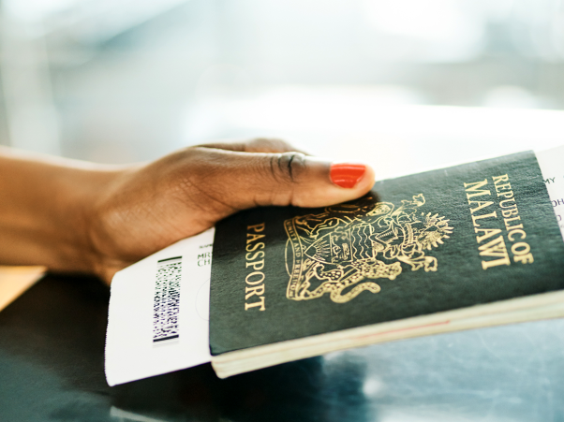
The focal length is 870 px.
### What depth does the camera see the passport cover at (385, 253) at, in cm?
30.2 centimeters

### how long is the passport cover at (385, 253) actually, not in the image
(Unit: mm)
122 millimeters

